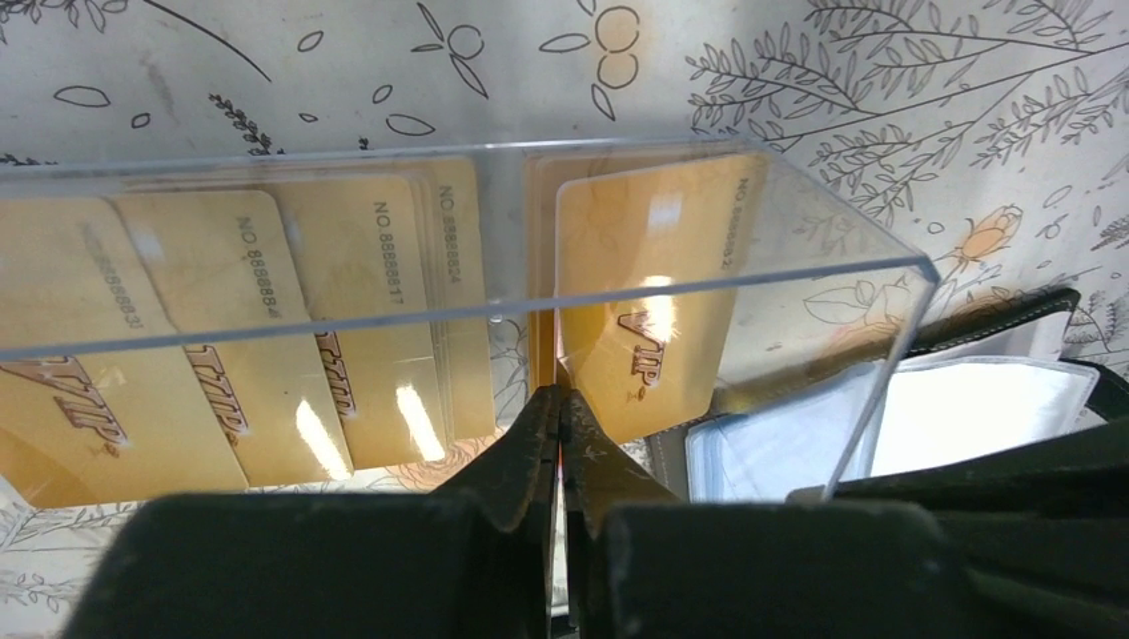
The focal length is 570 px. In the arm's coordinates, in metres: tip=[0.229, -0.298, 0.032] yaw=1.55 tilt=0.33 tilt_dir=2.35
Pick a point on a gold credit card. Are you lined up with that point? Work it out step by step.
Gold credit card: at (111, 438)
Where the gripper would land: (550, 371)
Error right in the picture ≈ -0.110 m
Error up in the picture ≈ -0.001 m
Picture right, in the arm's axes = (cos(yaw), sin(yaw)) = (cos(1.55), sin(1.55)) = (0.021, 1.000)
Picture up, in the arm's axes = (-sin(yaw), cos(yaw)) = (-1.000, 0.021)
Move = error right * picture right + error up * picture up = -0.110 * (0.021, 1.000) + (-0.001) * (-1.000, 0.021) = (-0.001, -0.110) m
Target = tip + move = (0.229, -0.298) + (-0.001, -0.110) = (0.228, -0.408) m
Distance to move = sqrt((-0.001)^2 + (-0.110)^2) = 0.110 m
Lined up (within 0.02 m)? 0.110 >= 0.02, so no
